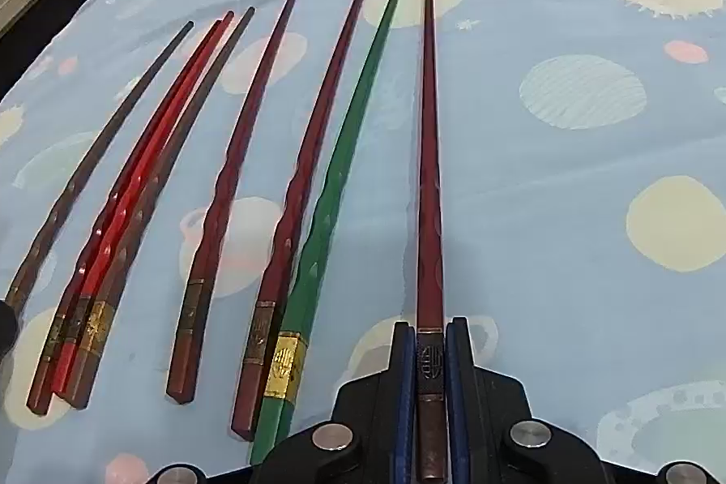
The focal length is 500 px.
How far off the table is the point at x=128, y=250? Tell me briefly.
Relative to the table, the height of the point at x=128, y=250 is 0.0 centimeters.
